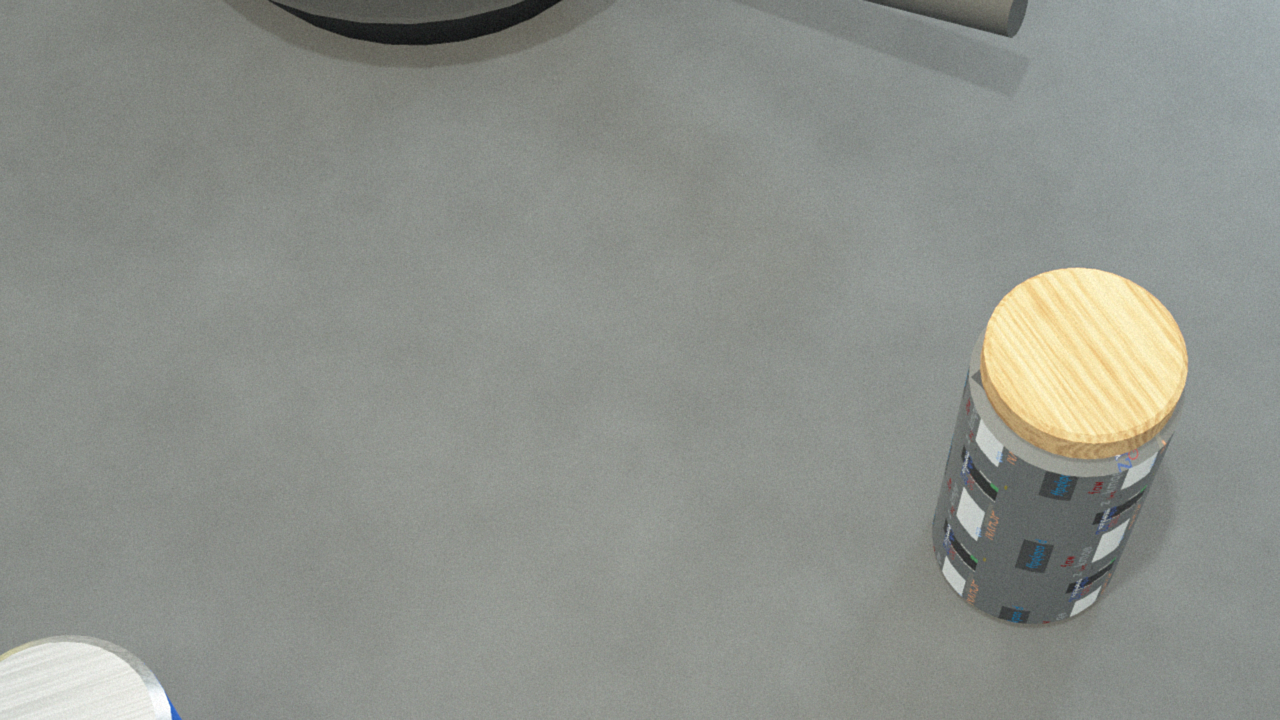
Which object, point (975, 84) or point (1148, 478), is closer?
point (1148, 478)

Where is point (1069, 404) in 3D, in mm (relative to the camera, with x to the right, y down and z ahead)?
(135, 14, 662)

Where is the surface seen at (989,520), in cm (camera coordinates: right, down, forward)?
(12.0, 5.5, 72.2)

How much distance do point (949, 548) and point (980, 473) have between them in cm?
7.1

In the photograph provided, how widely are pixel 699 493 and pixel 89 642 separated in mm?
248

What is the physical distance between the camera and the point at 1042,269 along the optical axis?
2.823ft

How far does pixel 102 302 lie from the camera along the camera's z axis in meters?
0.862

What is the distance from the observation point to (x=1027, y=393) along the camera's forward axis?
2.179 ft

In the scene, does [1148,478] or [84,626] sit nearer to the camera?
[1148,478]

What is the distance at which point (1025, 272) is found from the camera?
2.822ft

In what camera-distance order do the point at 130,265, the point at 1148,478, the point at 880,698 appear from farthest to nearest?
the point at 130,265, the point at 880,698, the point at 1148,478

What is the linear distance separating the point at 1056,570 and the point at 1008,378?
3.96 inches

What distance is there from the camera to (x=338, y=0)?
933mm

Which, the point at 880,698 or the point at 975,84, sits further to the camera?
the point at 975,84

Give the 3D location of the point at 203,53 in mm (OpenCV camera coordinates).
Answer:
(-192, -135, 925)

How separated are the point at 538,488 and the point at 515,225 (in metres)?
0.123

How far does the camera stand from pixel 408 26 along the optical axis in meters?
0.879

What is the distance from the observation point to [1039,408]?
2.170 feet

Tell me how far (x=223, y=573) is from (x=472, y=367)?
0.128 meters

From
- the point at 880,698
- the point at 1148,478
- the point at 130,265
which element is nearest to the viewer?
the point at 1148,478

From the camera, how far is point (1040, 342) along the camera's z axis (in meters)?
0.673

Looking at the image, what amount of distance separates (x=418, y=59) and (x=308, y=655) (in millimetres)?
279

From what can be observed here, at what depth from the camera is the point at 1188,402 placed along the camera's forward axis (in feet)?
2.719
